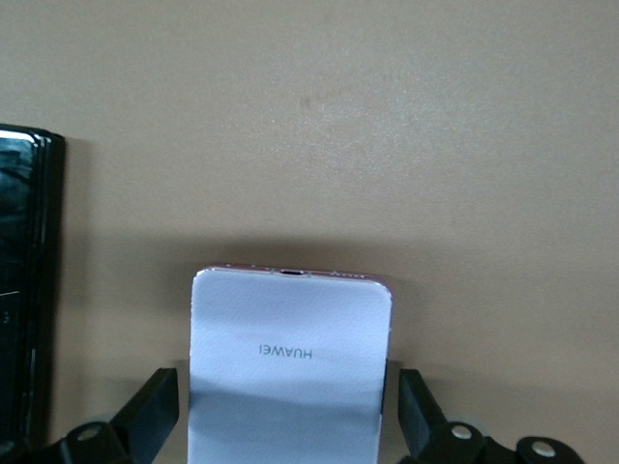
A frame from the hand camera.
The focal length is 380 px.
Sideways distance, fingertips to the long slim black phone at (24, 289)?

left 9.9 centimetres

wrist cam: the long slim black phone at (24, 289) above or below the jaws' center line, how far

up 4.4 centimetres

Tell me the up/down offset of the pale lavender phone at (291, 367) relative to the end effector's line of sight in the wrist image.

up 1.6 centimetres

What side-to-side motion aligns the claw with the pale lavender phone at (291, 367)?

right 0.3 centimetres

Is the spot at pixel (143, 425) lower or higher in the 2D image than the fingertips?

lower

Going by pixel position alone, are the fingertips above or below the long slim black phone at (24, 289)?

below

